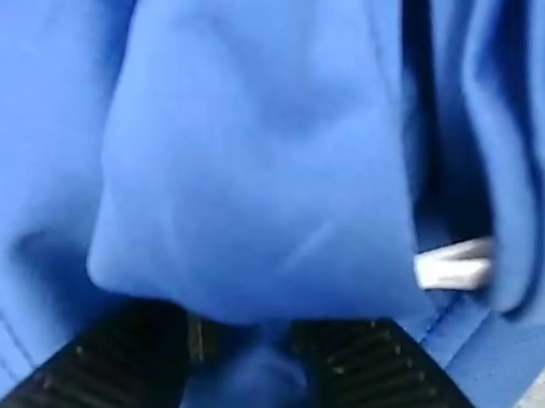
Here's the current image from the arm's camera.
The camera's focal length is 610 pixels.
(1) Is point (542, 346) located more distant from the camera compared to point (176, 348)? (yes/no)
Solution: yes
(2) delta depth point (490, 388) vs point (378, 352)? Give it in inches.
Solution: about 1.4 inches
(3) what is distance of point (418, 368) to the camera
Give it in inches.
Solution: about 3.7 inches
(4) What's the depth of point (103, 380) in this frame? Give it in inches.
Solution: about 3.6 inches
